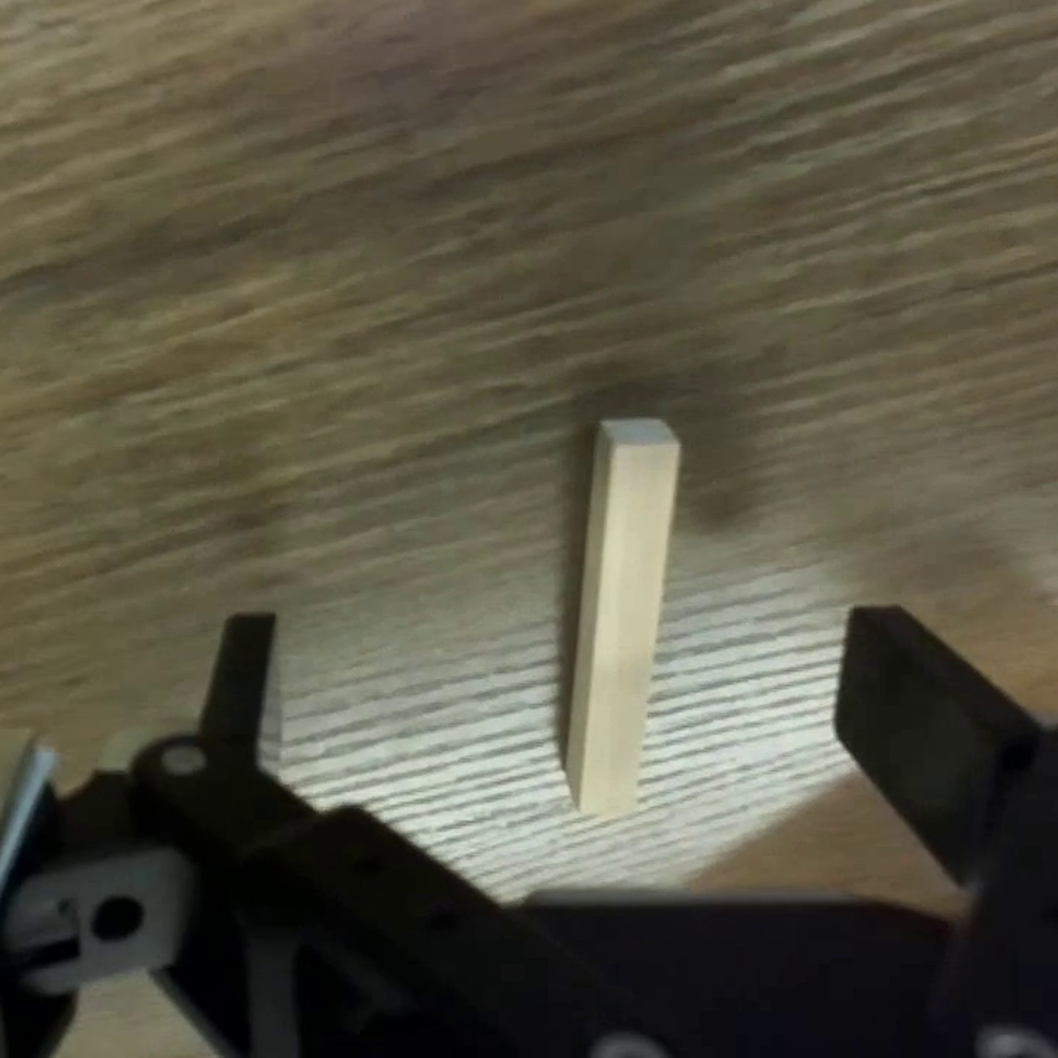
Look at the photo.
The true width of the wooden stick block located at <635, 460> is 0.012 m.
From the lens, the wooden stick block located at <635, 460> is about 0.157 m away.
